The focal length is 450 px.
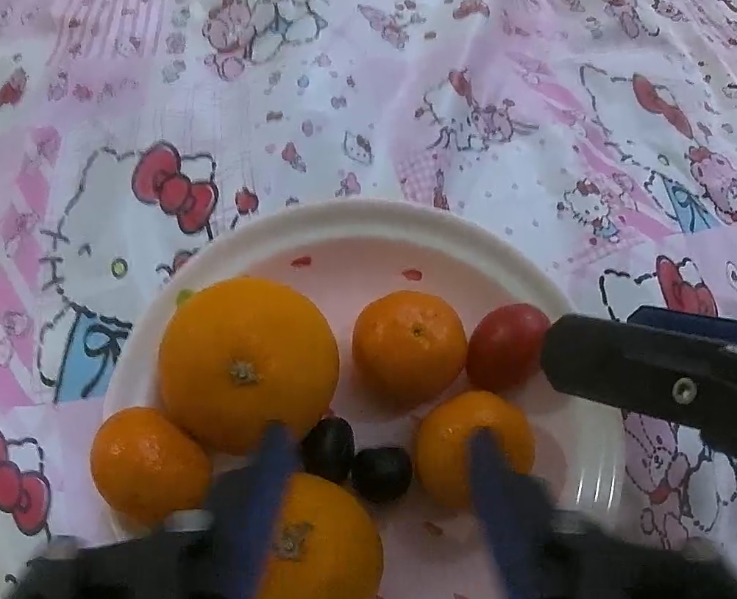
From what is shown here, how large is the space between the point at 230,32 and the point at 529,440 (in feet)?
0.953

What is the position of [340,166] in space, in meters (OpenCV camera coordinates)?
(-0.013, -0.064, 0.212)

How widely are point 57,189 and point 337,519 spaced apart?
213 millimetres

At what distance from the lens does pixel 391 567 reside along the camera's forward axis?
152 millimetres

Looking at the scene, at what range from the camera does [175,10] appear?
262mm

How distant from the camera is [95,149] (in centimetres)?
20.8

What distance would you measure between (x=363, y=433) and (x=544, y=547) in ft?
0.372

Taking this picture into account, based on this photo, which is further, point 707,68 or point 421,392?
point 707,68

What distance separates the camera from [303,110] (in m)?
0.215

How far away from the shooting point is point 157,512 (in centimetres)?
11.8

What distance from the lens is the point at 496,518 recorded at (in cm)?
7.8

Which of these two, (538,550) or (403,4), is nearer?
(538,550)

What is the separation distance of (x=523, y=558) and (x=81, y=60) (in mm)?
337

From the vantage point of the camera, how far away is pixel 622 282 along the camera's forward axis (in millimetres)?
193

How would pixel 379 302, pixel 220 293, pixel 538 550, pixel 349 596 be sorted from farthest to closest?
pixel 379 302 → pixel 220 293 → pixel 349 596 → pixel 538 550

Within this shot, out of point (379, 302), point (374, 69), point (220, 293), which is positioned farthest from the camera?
point (374, 69)

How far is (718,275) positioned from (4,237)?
387mm

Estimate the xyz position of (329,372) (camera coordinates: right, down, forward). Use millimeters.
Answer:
(-13, 24, 150)

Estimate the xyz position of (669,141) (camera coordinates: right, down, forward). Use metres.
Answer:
(0.199, -0.108, 0.240)

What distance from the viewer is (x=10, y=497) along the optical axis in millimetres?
121

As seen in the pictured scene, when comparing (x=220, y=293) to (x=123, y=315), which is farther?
(x=123, y=315)

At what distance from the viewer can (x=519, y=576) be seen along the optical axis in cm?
6.2

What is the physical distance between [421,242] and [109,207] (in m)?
0.152
